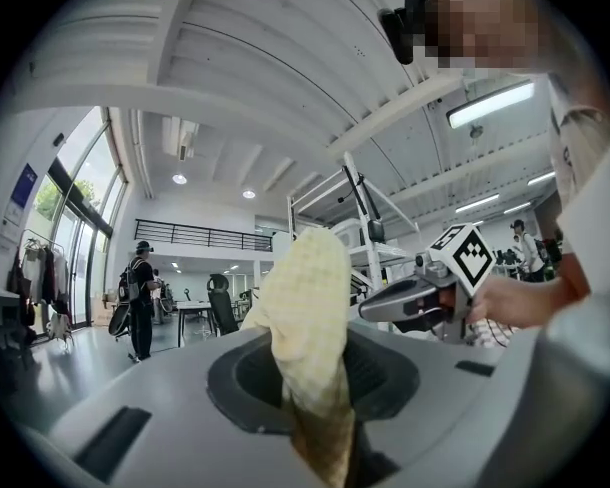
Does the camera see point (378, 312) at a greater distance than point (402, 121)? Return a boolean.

False

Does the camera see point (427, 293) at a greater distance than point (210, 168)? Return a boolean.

False

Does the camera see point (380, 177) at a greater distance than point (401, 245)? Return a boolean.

False

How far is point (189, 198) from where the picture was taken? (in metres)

5.62 m.

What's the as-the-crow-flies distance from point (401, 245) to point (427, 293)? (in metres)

6.38 m.

